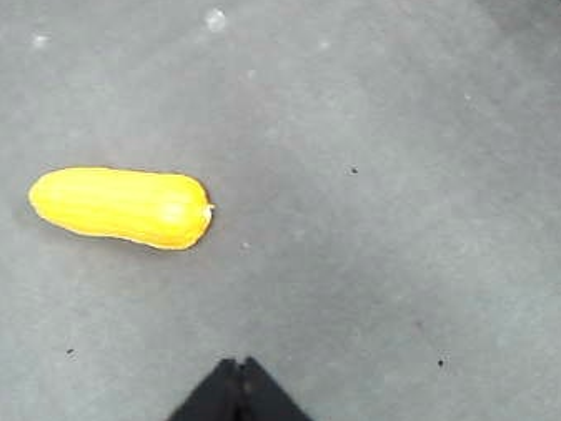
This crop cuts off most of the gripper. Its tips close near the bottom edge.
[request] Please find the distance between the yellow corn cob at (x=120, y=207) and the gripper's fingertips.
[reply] 366 millimeters
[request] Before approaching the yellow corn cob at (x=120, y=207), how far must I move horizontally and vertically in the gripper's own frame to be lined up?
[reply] 75 millimeters left; 82 millimeters down
